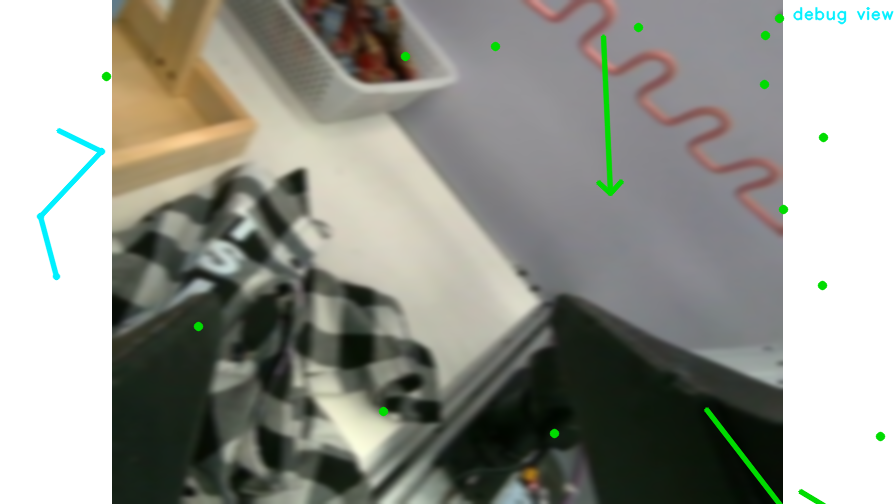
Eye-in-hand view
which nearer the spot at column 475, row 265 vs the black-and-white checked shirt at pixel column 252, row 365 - the black-and-white checked shirt at pixel column 252, row 365
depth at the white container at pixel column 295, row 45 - 27.6 inches
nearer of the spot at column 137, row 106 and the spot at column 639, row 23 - the spot at column 137, row 106
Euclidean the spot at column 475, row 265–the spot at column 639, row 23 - 14.8 inches
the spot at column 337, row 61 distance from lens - 28.2 inches
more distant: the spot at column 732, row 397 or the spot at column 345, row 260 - the spot at column 345, row 260
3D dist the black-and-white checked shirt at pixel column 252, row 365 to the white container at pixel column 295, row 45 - 18.8 inches
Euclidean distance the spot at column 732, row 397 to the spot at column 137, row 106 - 25.3 inches
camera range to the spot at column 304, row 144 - 28.3 inches
